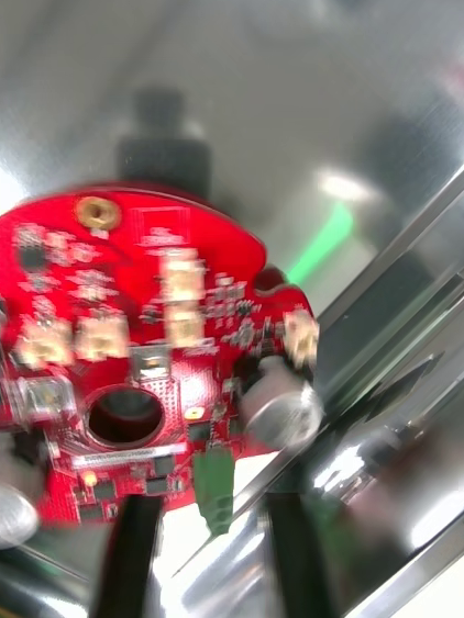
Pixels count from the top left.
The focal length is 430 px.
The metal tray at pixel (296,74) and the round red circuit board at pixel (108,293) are 0.060 meters apart.
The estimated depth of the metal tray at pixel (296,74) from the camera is 0.090 meters.
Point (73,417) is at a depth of 0.097 meters.
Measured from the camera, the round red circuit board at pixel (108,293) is 0.085 meters away.
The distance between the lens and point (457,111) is 0.097 meters.
